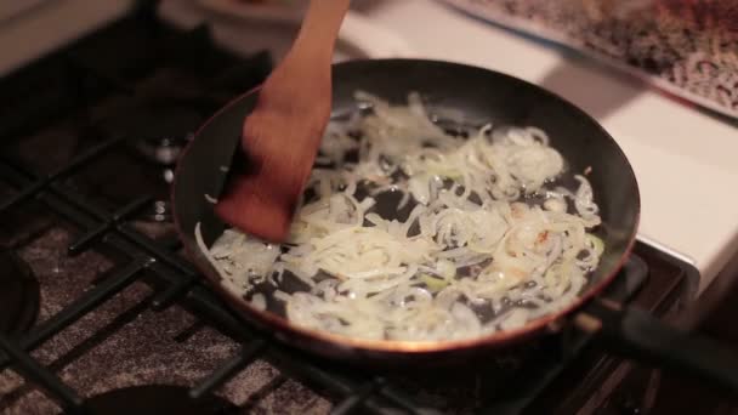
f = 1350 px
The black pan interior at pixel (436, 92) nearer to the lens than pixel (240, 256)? nope
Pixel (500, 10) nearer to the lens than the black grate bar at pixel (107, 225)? nope
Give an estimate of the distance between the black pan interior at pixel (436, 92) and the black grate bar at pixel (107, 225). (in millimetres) 232 millimetres
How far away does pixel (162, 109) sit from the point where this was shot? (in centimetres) 87.1 centimetres
